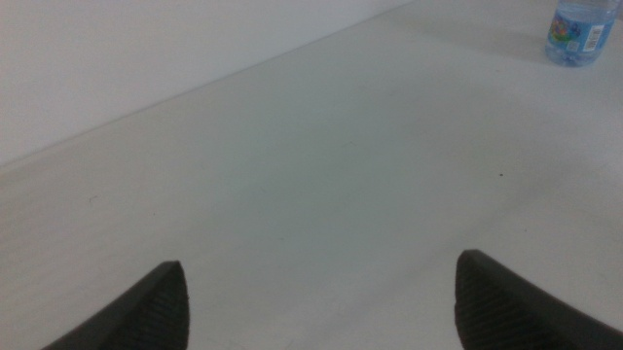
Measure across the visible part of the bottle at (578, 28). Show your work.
True size ~ 6.6 cm
Edges: (552, 20), (608, 38)
Size in the image = sqrt((608 - 552)**2 + (38 - 20)**2) = 59 px
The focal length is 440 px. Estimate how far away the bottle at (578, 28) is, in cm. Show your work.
Distance = focal length * true size / size in the image = 440 * 6.6 / 59 = 49.2 cm
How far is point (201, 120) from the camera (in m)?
0.558
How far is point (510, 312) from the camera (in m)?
0.091
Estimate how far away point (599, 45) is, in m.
0.519
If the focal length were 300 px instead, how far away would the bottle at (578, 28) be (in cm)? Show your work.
Distance = focal length * true size / size in the image = 300 * 6.6 / 59 = 33.6 cm
